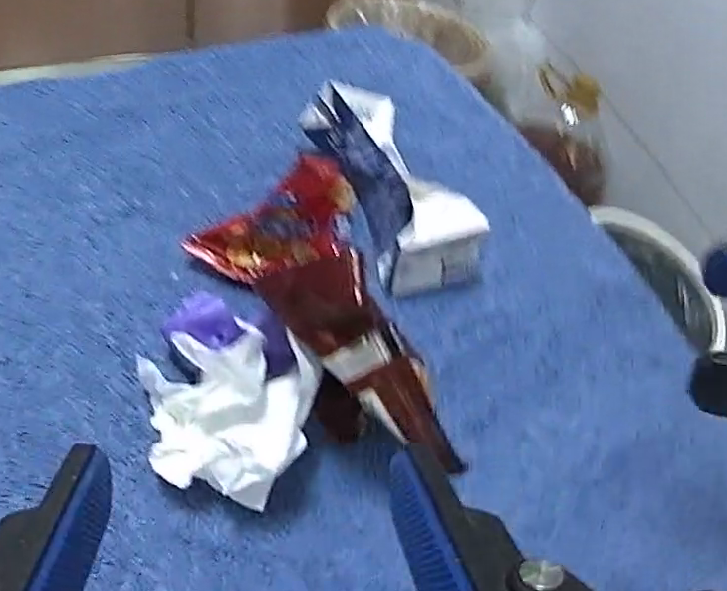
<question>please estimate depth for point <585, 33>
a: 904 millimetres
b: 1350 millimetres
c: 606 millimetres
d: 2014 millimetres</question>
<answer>a</answer>
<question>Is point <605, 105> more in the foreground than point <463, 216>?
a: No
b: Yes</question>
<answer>a</answer>
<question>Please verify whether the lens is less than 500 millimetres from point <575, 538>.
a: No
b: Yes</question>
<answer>b</answer>
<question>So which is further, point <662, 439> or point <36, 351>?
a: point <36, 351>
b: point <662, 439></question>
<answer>b</answer>
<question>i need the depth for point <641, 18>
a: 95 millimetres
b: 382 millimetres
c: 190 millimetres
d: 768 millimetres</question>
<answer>d</answer>
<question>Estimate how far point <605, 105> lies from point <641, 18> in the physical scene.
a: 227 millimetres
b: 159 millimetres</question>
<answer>b</answer>
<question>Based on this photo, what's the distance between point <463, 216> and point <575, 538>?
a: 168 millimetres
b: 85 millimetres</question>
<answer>a</answer>
